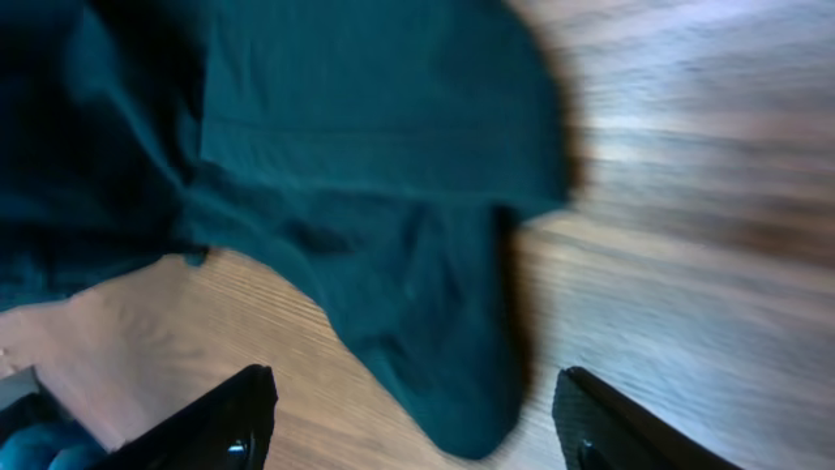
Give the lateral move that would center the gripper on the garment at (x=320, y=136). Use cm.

left by 4.2

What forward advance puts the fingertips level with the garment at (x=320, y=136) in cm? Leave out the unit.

11.4

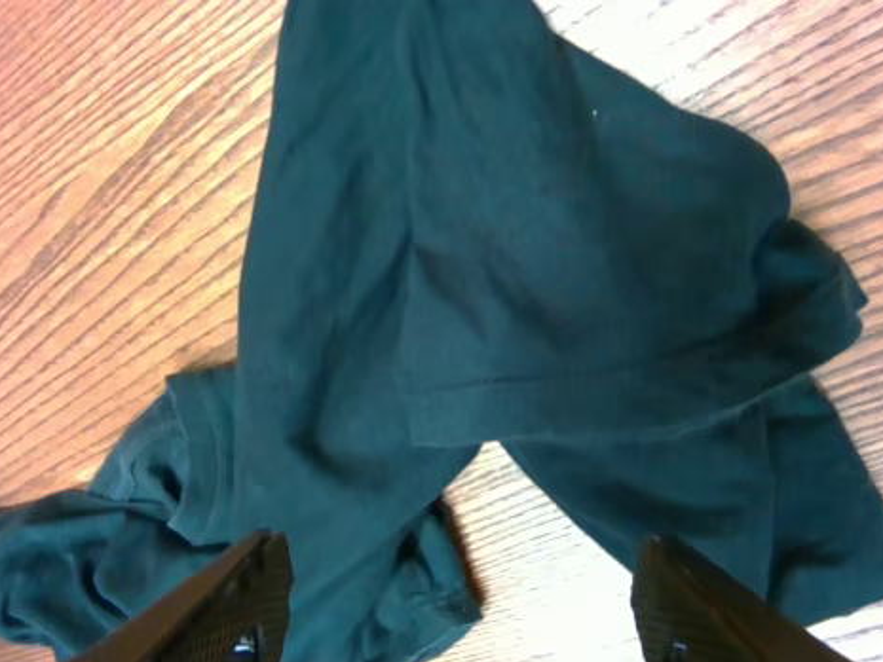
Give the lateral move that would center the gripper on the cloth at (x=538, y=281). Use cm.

right by 2.7

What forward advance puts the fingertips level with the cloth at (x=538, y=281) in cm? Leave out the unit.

13.7

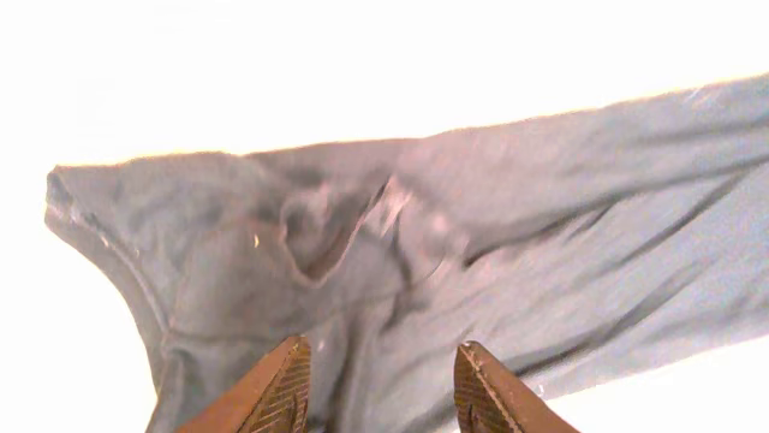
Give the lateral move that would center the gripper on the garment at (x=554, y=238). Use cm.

right by 11.1

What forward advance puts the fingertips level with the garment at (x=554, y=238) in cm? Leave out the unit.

15.2

